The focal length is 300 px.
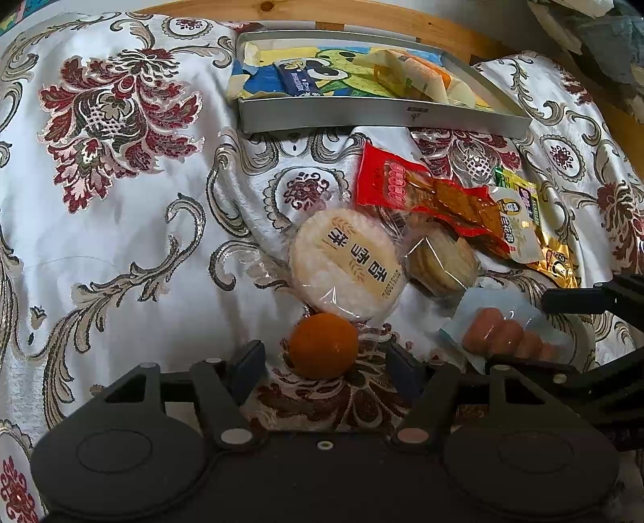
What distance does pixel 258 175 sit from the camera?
0.223 m

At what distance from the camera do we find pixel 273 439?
6.0 cm

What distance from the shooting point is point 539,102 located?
31.4 centimetres

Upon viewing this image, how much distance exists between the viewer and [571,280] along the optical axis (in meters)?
0.199

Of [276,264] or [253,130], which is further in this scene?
[253,130]

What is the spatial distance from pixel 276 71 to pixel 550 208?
35.5 cm

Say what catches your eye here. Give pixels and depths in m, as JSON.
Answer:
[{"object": "small orange fruit", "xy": [324, 345], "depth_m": 0.144}, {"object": "round rice cracker pack", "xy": [345, 265], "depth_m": 0.171}]

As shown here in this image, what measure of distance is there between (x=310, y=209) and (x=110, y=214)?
0.449ft

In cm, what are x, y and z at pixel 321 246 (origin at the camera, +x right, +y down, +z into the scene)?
(-0.2, -1.8, 16.9)

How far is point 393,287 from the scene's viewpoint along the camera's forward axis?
0.594 feet

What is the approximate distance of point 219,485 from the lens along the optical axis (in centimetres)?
4.4

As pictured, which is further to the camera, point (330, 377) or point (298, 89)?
point (298, 89)

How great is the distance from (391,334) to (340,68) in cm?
35.1

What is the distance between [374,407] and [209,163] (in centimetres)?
19.8

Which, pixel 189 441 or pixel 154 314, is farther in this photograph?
pixel 154 314

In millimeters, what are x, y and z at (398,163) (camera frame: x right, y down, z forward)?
(61, -95, 233)

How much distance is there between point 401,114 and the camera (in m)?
0.253

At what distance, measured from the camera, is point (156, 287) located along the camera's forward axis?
159mm
